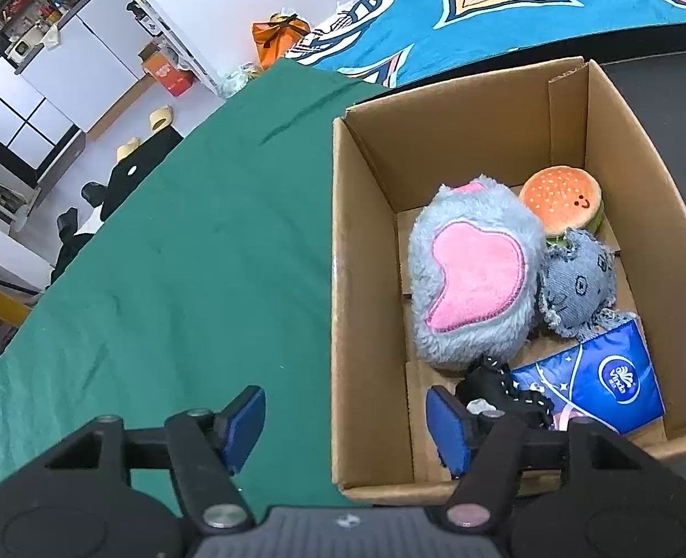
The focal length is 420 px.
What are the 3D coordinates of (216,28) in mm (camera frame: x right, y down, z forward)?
(-447, -886, 1225)

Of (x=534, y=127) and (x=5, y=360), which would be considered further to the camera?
(x=5, y=360)

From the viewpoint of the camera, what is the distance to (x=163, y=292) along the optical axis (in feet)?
1.308

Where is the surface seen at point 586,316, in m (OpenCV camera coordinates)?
(0.122, 0.018, 0.181)

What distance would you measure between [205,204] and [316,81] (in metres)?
0.194

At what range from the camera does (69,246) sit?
1.065m

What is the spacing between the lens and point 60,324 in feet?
1.573

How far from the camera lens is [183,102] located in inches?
67.96

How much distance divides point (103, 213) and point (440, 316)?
3.857 ft

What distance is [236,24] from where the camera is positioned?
4.074ft

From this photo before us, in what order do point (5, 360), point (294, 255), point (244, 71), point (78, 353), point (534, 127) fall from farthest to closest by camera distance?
1. point (244, 71)
2. point (5, 360)
3. point (78, 353)
4. point (294, 255)
5. point (534, 127)

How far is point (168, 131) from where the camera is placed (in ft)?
3.697

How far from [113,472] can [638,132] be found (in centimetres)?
21.7

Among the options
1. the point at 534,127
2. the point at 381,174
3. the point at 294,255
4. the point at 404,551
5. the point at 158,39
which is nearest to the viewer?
the point at 404,551

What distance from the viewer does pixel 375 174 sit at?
25.6cm

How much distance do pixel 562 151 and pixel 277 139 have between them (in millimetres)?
302

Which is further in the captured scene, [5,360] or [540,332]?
[5,360]

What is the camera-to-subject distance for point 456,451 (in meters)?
0.095

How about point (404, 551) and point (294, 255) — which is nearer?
point (404, 551)

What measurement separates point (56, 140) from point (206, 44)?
2.000m

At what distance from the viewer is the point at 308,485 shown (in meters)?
0.239

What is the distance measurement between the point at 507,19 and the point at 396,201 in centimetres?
29.2

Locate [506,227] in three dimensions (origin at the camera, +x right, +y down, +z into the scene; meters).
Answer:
(0.071, -0.023, 0.169)
